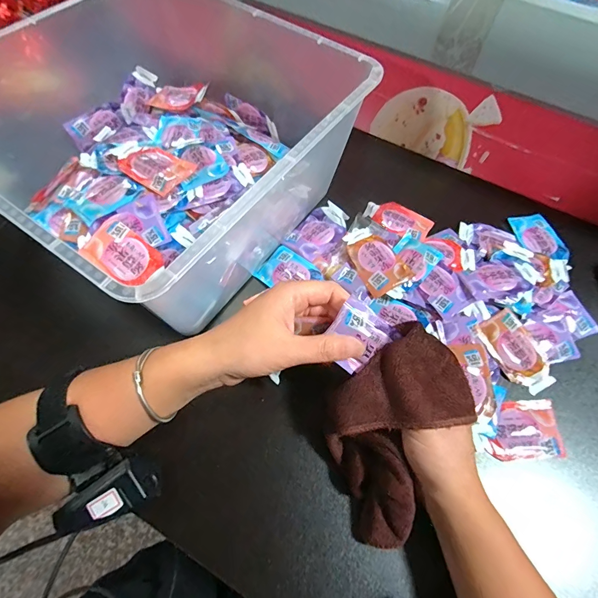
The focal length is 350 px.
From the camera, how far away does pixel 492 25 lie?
1.086ft

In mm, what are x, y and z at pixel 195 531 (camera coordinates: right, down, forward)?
(-80, 180, 272)

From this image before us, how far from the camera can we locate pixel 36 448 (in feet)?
0.769

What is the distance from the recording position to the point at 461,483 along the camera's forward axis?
233mm

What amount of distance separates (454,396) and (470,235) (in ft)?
0.760

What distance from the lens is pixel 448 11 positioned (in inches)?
13.23

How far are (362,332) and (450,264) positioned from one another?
176 mm

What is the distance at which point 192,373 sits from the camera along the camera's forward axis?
243mm

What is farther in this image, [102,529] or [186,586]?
[102,529]

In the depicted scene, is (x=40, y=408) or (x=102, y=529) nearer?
(x=40, y=408)

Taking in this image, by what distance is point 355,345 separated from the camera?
0.794 feet

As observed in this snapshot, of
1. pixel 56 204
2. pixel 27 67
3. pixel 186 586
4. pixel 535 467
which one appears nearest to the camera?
pixel 535 467

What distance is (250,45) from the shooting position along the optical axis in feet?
1.612

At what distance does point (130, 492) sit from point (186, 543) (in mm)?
69

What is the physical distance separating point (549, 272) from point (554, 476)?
0.205 metres

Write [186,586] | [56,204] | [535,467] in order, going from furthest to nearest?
[186,586]
[56,204]
[535,467]

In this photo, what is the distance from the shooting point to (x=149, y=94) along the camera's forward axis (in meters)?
0.438

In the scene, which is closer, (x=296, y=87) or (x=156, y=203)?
(x=156, y=203)

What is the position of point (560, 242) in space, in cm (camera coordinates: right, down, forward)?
(30.4, -6.6, 41.0)

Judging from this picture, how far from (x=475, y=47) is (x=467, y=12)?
0.100ft

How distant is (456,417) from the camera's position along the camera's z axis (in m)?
0.242

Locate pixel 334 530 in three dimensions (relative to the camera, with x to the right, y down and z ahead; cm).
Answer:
(2.7, 17.8, 27.1)

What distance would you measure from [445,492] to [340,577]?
103 mm
